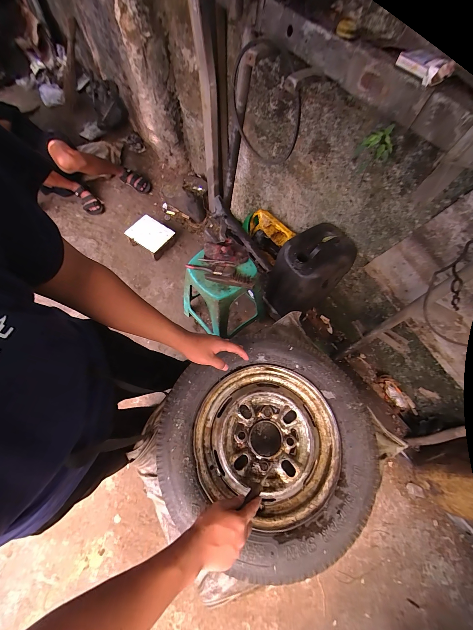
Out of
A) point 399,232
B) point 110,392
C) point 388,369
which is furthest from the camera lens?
point 388,369

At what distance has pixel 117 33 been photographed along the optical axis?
129.5 cm

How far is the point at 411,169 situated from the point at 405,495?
1.249 m

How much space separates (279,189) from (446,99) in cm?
73.3

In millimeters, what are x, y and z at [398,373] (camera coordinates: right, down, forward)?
(765, 277, 1170)

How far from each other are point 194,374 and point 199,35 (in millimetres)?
1212

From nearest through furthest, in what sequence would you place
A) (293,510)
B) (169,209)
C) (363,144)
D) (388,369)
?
(293,510)
(363,144)
(388,369)
(169,209)

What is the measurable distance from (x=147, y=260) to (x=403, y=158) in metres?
1.287

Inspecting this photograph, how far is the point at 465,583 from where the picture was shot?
37.07 inches

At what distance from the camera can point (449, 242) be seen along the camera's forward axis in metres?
0.703

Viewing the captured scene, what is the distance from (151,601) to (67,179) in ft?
6.605

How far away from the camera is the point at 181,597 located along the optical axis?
3.001ft

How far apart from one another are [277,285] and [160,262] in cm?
78.1

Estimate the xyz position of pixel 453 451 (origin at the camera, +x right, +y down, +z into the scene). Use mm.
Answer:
(754, 473, 858)

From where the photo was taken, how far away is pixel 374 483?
1.740 ft

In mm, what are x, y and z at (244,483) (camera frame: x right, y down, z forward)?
(18, 364, 534)

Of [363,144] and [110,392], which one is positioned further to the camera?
[363,144]

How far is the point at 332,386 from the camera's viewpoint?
594 millimetres

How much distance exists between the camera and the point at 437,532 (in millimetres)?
1002

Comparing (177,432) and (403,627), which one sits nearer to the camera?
(177,432)

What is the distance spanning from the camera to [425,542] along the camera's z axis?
98.9 cm

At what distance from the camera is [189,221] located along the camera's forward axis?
1.519m

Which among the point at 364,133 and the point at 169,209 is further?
the point at 169,209
